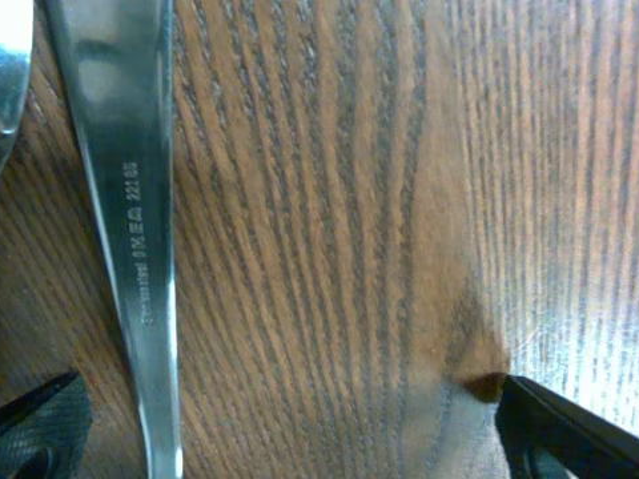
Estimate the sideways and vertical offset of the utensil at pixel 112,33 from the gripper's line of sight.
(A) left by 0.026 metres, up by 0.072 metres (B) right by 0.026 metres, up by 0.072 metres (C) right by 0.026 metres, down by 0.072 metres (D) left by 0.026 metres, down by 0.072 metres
(A) left by 0.026 metres, up by 0.072 metres
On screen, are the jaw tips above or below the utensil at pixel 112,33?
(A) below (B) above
(A) below
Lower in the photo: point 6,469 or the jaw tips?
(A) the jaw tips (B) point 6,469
(B) point 6,469
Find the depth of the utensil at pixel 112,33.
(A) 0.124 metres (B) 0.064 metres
(B) 0.064 metres
